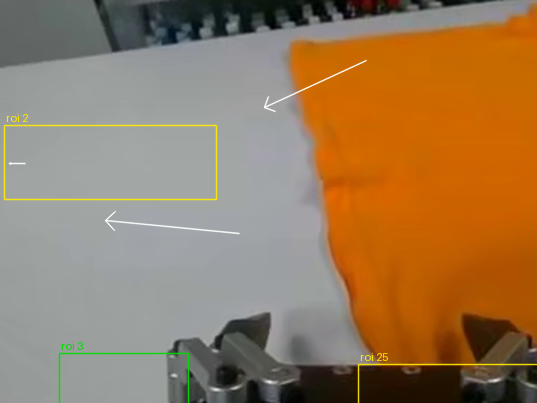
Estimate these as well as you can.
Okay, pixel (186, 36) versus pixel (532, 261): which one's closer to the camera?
Pixel (532, 261)
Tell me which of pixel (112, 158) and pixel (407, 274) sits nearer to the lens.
Pixel (407, 274)
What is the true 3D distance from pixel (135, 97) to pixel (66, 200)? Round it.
17 centimetres
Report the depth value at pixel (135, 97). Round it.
52 centimetres
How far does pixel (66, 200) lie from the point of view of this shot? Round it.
38 centimetres
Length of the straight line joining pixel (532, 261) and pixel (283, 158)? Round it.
20 centimetres
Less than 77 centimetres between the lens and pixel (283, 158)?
Yes
